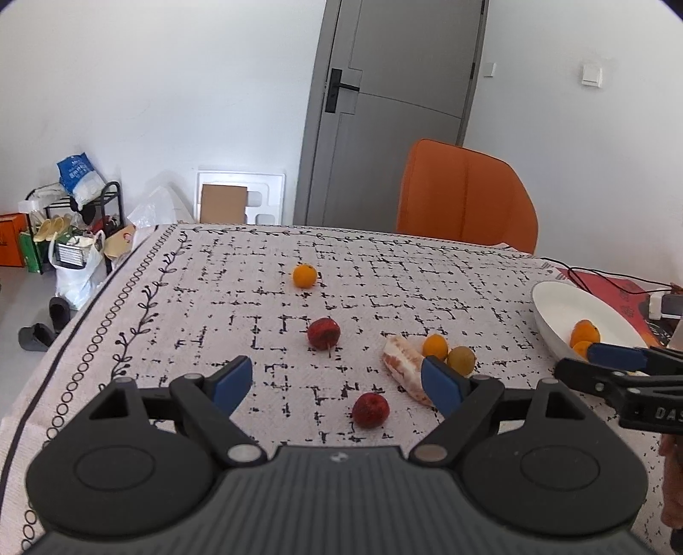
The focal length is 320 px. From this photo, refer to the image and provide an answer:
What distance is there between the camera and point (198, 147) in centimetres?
140.3

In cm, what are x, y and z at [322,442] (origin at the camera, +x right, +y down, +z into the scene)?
(-1.1, 9.9, 18.3)

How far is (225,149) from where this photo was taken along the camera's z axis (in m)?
1.439

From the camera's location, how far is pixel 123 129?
48.87 inches

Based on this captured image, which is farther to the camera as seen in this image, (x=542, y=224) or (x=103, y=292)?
(x=542, y=224)

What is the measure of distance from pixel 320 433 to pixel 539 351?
25.4cm

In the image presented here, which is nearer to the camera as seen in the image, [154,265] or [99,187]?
[154,265]

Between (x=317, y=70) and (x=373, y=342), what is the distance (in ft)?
4.939

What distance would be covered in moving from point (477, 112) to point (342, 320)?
5.535 feet

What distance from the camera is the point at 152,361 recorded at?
8.08 inches

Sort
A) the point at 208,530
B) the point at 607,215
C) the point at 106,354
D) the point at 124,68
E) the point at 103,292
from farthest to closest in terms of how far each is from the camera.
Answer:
the point at 124,68
the point at 607,215
the point at 103,292
the point at 106,354
the point at 208,530

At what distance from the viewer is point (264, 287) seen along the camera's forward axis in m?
0.317

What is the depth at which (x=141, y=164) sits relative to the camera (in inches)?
53.98

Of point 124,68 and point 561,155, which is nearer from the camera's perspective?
point 561,155

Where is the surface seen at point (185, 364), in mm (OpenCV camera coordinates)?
(-114, 59, 210)

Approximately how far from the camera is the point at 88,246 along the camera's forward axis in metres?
1.123

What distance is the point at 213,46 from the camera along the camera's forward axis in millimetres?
1136

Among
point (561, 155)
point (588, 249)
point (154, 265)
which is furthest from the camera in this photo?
point (561, 155)

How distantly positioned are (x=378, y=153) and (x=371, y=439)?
160.9 cm

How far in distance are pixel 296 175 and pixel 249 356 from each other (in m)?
1.497

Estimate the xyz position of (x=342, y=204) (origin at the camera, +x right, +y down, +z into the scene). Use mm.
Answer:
(17, -436, 1687)

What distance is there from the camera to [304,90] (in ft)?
4.435

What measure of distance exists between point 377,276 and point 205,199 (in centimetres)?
141.2
